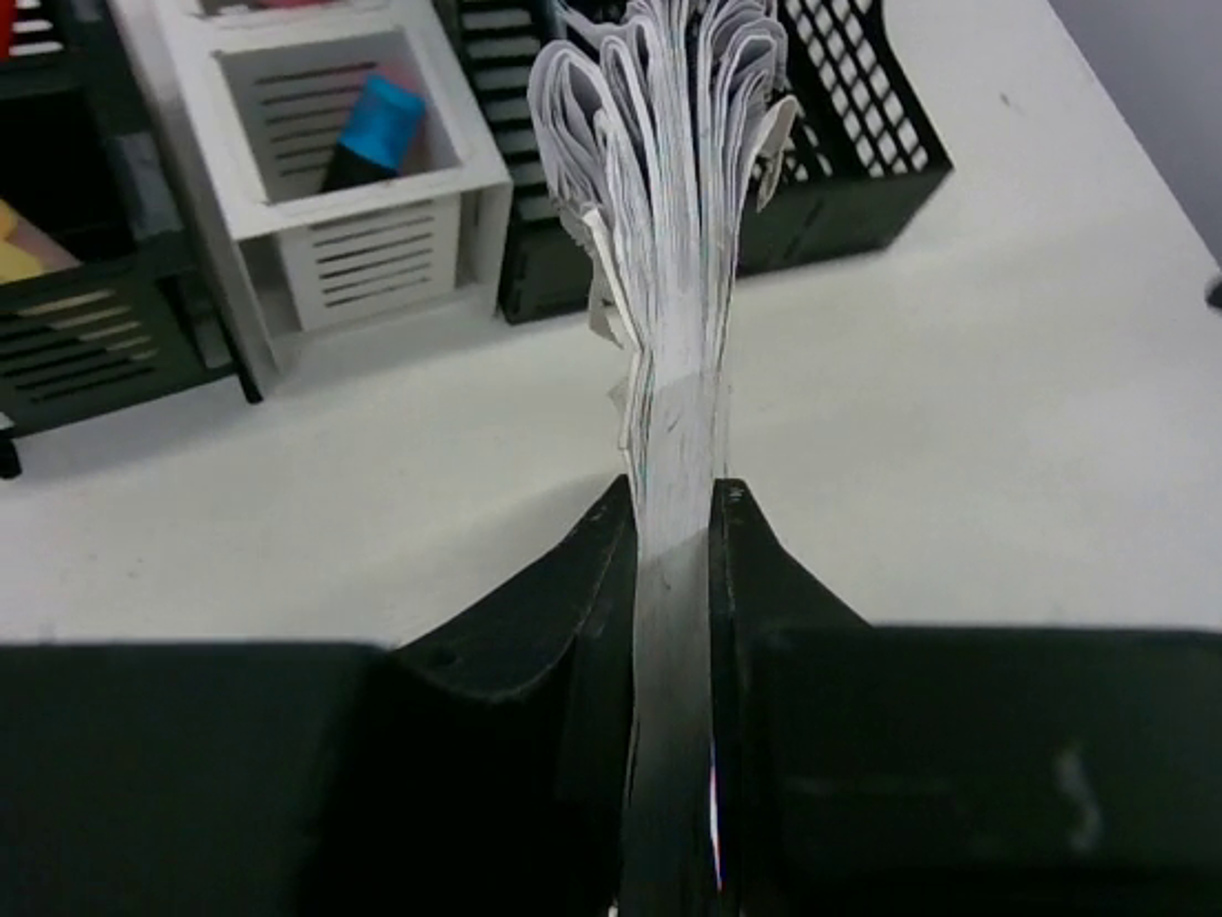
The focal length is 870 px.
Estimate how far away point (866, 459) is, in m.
0.497
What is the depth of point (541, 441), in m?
0.447
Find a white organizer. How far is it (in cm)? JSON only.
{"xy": [268, 76], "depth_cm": 35.5}
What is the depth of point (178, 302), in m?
0.330
